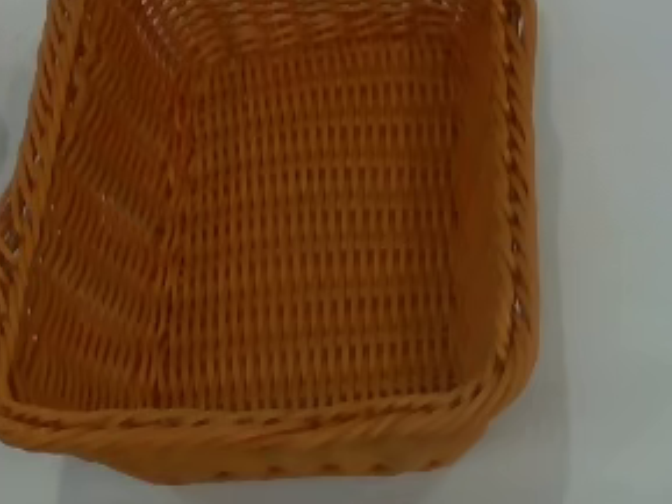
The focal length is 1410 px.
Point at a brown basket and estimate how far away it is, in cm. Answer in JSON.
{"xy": [273, 177], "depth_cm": 59.5}
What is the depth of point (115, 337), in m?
0.542
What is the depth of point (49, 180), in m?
0.518
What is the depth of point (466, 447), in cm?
48.8
